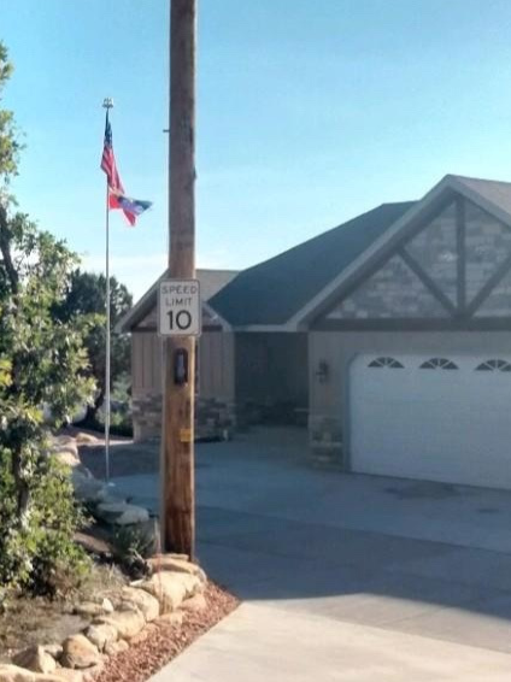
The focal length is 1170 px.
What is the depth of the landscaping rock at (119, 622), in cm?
891.4
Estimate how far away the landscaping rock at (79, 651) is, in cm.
810.9
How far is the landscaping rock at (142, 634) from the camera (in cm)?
896.9
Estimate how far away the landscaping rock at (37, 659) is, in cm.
777.3
